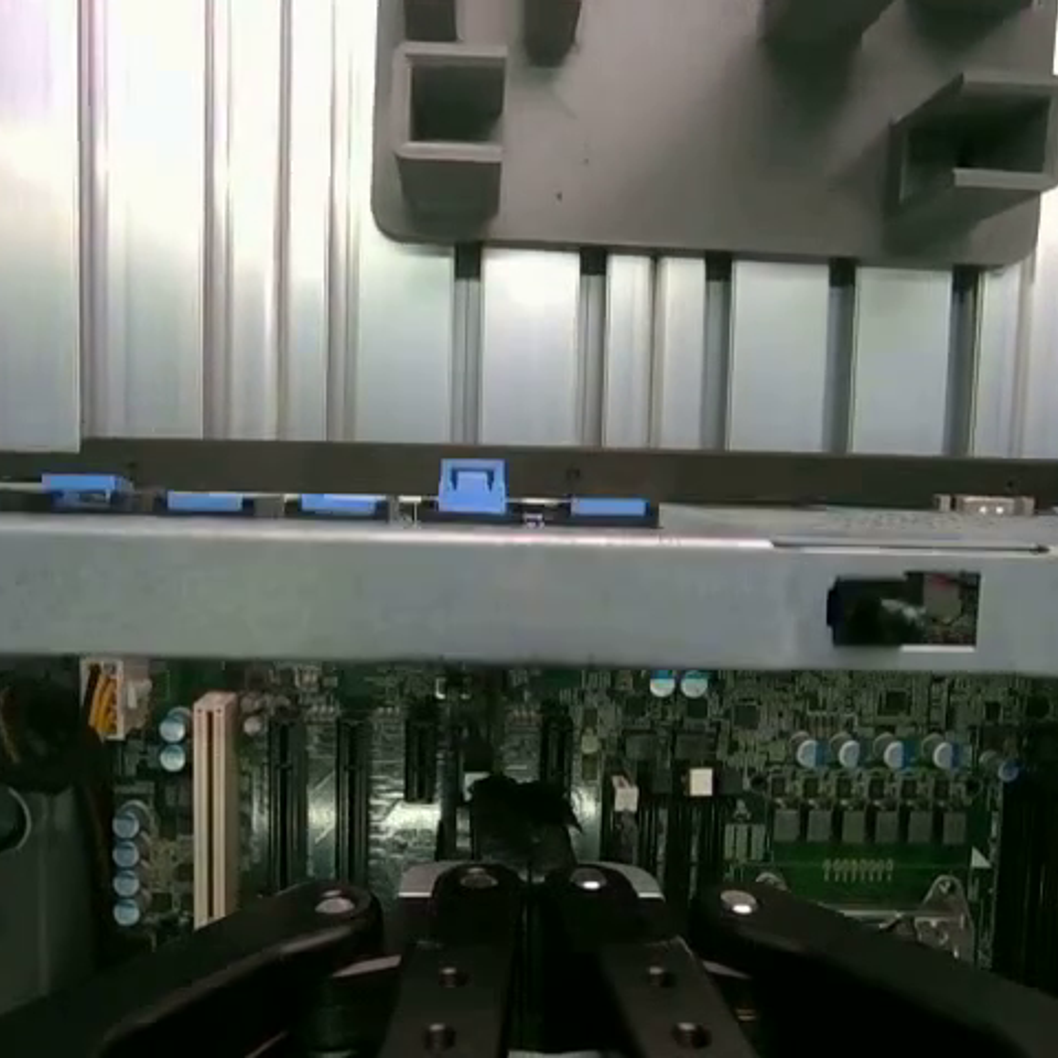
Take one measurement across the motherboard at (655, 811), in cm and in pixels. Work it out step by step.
Real size ~ 27.3 cm
Endpoints: (114, 797), (1002, 820)
Size in the image = sqrt((1002 - 114)**2 + (820 - 797)**2) = 888 px
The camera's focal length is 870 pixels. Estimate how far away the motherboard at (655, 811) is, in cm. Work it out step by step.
Distance from the camera = focal length * real size / size in the image = 870 * 27.3 / 888 = 26.7 cm
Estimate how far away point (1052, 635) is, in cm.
11.1
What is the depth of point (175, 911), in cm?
26.7
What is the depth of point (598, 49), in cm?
26.3
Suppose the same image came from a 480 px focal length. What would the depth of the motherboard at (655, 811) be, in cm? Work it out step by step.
Distance from the camera = focal length * real size / size in the image = 480 * 27.3 / 888 = 14.8 cm
